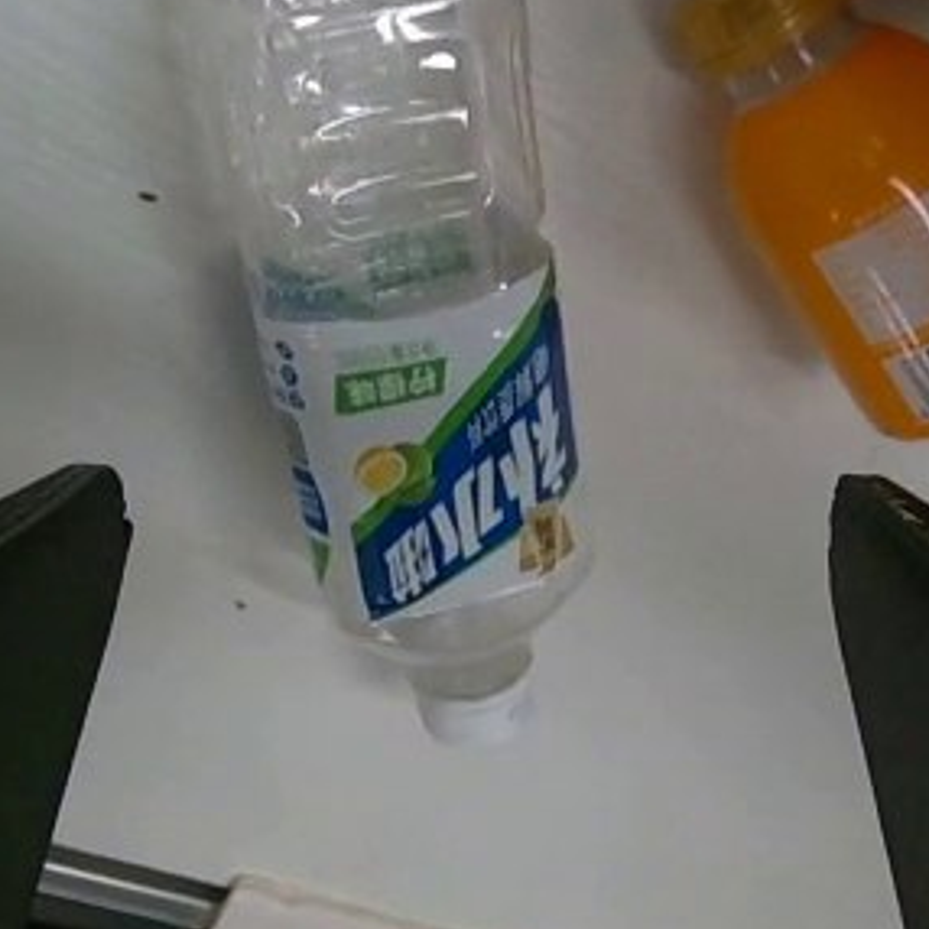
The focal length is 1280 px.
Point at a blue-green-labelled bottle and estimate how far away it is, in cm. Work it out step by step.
Location: (410, 410)
Endpoints: (260, 355), (555, 292)
Size in the image = sqrt((555 - 260)**2 + (355 - 292)**2) = 302 px
Actual size ~ 6.1 cm
Distance = focal length * actual size / size in the image = 1280 * 6.1 / 302 = 25.9 cm
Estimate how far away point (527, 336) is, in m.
0.258
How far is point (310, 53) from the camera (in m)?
0.236
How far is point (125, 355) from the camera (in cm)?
30.1
